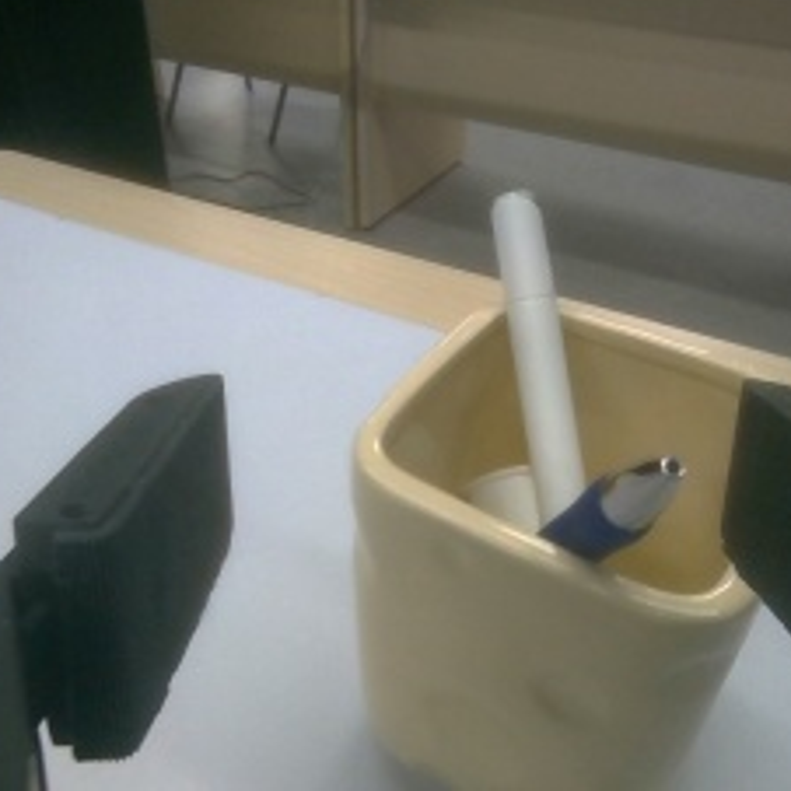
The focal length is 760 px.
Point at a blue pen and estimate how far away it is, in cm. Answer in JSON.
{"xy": [603, 523], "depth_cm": 12.6}
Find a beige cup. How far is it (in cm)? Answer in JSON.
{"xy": [547, 659], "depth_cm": 14.6}
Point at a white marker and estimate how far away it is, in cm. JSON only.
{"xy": [537, 330], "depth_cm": 19.3}
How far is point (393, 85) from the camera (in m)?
1.69
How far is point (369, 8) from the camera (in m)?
1.60
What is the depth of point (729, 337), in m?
1.69
